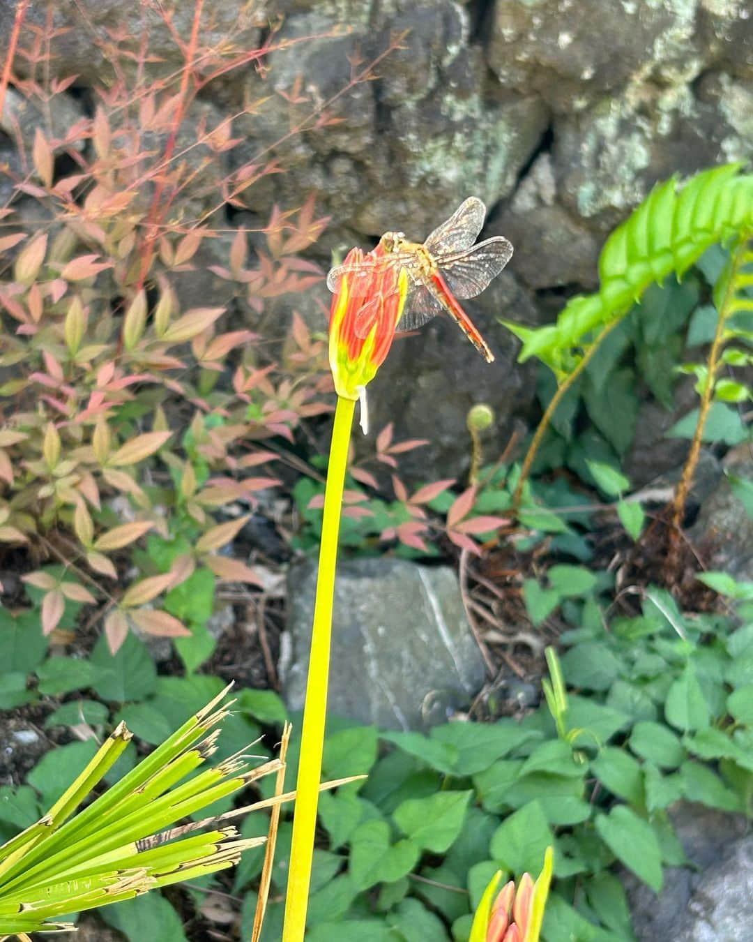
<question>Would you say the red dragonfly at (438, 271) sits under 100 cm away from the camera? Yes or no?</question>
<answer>yes</answer>
